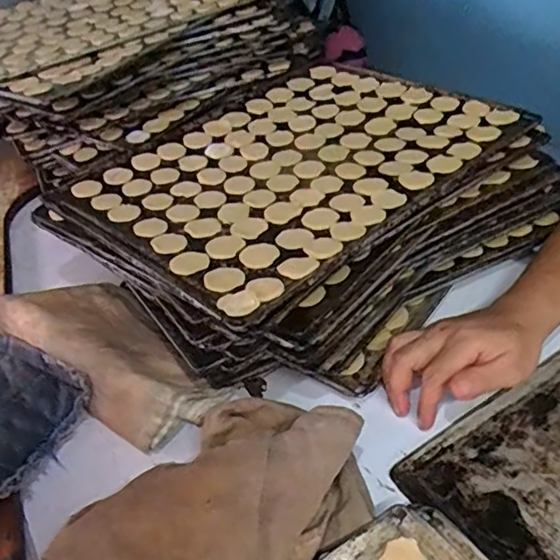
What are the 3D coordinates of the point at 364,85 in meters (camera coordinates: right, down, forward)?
(0.109, -0.252, 0.777)

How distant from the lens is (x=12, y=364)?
1.811ft

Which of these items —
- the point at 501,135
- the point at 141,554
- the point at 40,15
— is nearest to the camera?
the point at 141,554

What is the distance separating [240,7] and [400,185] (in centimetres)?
46.6

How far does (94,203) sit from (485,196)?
407 millimetres

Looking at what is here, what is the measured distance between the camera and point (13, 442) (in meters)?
0.49

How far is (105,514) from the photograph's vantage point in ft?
1.39

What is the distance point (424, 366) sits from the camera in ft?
1.65

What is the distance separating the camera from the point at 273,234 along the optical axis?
538 millimetres

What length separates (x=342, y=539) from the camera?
40.6 centimetres

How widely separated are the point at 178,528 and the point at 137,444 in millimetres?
105

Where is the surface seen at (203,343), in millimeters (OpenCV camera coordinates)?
(-64, 53, 485)

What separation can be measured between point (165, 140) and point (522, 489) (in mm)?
543

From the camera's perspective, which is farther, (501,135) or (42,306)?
(501,135)

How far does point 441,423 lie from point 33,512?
1.151 feet

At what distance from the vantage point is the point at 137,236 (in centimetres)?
54.7

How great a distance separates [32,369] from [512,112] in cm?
58.4

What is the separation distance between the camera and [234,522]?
406 millimetres

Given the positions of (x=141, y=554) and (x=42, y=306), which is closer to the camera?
(x=141, y=554)

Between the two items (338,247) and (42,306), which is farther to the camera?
(42,306)

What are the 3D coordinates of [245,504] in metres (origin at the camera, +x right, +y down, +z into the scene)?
(-0.025, 0.162, 0.412)

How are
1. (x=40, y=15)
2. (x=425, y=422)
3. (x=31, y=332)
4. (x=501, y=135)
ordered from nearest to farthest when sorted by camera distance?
(x=425, y=422) → (x=31, y=332) → (x=501, y=135) → (x=40, y=15)

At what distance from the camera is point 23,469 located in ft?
1.54
